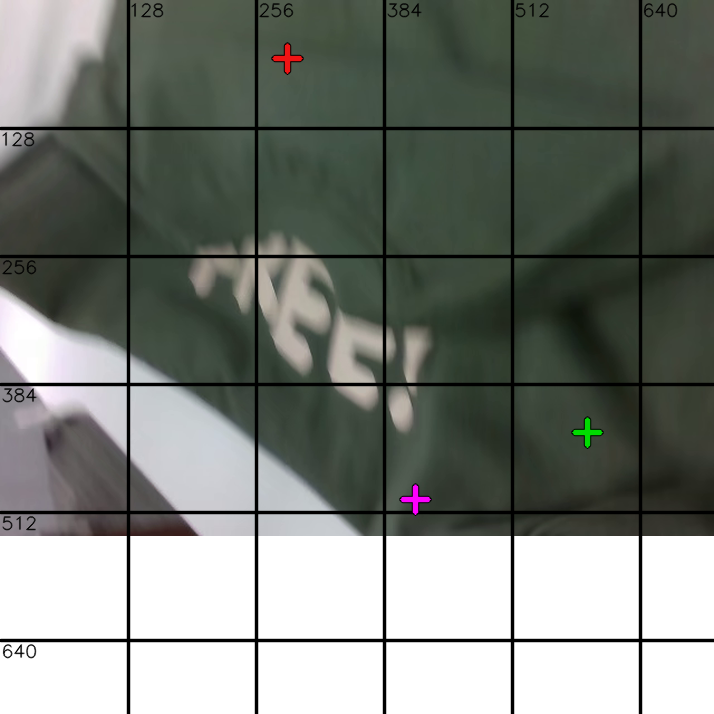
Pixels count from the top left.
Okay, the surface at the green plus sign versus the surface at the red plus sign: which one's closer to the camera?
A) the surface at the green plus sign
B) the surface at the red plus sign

A

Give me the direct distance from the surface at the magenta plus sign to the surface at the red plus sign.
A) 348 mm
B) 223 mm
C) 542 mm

B

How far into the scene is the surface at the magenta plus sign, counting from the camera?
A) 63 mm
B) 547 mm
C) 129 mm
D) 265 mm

D

